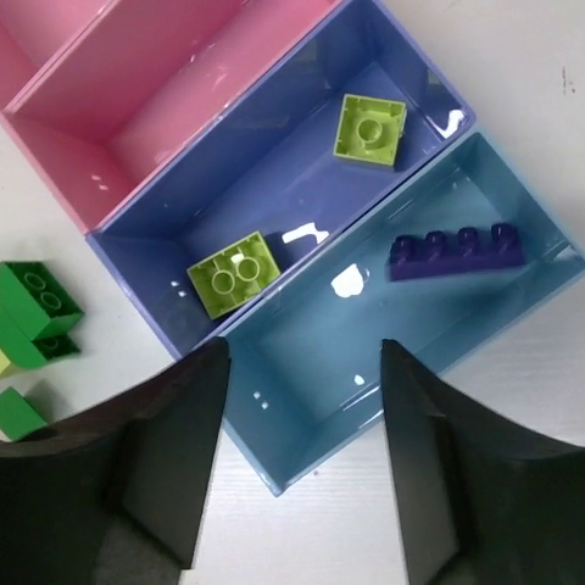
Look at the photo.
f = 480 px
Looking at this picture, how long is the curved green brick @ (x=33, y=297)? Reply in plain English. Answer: It comes to about 0.05 meters.
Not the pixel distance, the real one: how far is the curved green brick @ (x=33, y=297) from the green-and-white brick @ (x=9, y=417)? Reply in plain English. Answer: Looks like 0.07 meters.
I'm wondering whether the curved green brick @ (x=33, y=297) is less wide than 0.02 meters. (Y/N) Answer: N
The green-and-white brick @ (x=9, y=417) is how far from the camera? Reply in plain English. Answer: The camera is 0.28 meters from the green-and-white brick @ (x=9, y=417).
